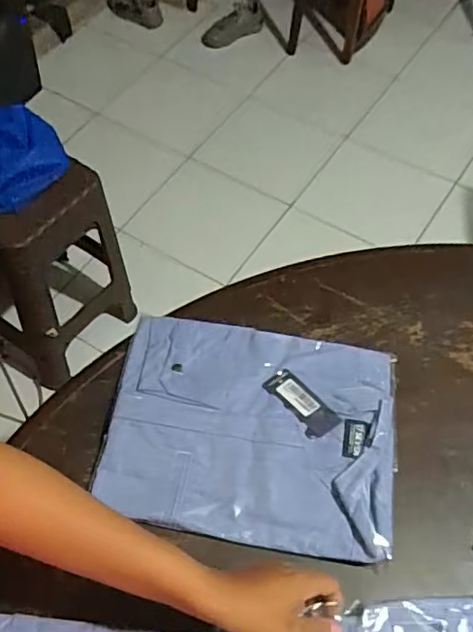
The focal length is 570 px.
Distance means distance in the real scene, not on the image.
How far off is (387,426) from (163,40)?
207.8cm

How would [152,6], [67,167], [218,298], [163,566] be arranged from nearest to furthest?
1. [163,566]
2. [218,298]
3. [67,167]
4. [152,6]

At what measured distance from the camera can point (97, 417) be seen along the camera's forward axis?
0.662 m

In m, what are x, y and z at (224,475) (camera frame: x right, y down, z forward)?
(-0.014, 0.181, 0.623)

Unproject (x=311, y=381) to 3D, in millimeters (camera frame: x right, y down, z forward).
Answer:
(89, 83, 703)

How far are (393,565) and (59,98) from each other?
2004 mm

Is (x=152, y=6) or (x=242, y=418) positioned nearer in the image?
(x=242, y=418)

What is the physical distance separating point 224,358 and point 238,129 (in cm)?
153.5

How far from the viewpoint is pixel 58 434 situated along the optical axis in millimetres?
642

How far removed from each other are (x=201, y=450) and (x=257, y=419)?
76mm

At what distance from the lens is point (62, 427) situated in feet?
2.129

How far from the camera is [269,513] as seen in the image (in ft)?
1.974

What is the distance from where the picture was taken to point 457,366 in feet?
2.481

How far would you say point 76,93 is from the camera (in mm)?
2316

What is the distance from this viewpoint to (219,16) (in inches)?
93.61

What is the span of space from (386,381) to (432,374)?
7.2 centimetres

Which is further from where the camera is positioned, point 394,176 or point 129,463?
point 394,176

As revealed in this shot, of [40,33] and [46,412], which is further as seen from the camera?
[40,33]

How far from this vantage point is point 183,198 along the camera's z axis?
2.007 m

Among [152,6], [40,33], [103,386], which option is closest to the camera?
[103,386]

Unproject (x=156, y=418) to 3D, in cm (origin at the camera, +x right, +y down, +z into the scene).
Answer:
(-9.4, 12.2, 65.2)

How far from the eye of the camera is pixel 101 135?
208.3cm

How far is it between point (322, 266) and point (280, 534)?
15.71 inches
